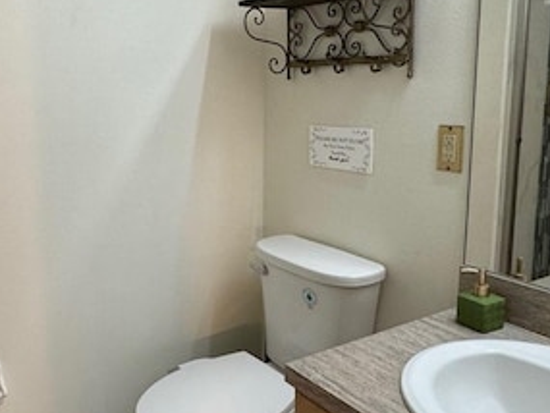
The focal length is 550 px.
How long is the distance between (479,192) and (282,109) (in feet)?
2.38

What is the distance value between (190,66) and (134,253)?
24.9 inches

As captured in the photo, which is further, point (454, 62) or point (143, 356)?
point (143, 356)

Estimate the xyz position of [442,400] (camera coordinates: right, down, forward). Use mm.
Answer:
(282, 337, 1060)

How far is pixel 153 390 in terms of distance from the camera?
1.53 m

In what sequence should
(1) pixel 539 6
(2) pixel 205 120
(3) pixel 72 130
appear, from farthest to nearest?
(2) pixel 205 120
(3) pixel 72 130
(1) pixel 539 6

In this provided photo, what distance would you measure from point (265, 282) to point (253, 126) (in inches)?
21.8

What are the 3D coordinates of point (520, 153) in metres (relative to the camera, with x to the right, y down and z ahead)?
(0.53, -0.13, 1.32)

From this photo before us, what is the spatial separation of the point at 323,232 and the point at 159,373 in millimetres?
736

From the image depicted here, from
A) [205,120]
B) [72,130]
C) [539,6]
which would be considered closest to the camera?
[539,6]

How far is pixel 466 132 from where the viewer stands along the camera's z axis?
1393mm

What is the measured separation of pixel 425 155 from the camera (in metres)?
1.49

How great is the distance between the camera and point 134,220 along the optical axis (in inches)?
66.8

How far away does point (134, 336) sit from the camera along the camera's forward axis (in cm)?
178

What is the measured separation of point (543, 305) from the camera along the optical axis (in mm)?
1282

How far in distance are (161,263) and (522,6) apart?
1.23m

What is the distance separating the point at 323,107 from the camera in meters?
1.72

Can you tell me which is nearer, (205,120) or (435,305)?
(435,305)

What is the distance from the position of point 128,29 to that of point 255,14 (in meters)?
0.48

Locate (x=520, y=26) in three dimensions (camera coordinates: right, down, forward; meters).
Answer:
(0.52, -0.40, 1.28)

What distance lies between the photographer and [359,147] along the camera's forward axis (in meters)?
1.63

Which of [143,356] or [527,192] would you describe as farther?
[143,356]

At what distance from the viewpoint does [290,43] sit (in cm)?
180
